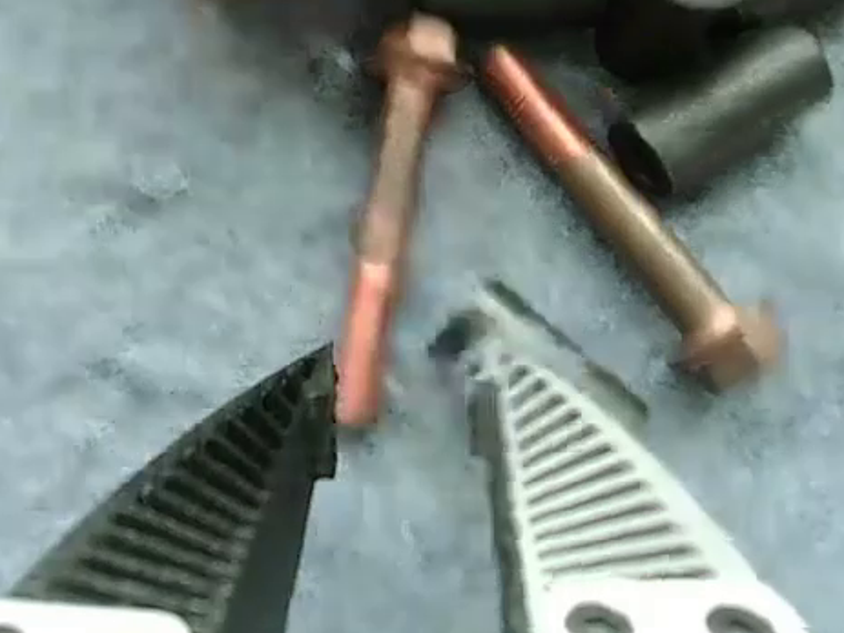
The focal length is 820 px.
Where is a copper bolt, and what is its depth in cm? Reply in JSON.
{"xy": [731, 340], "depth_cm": 12.0}
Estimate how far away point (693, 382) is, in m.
0.131
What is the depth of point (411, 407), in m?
0.133
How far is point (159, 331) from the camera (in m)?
0.136
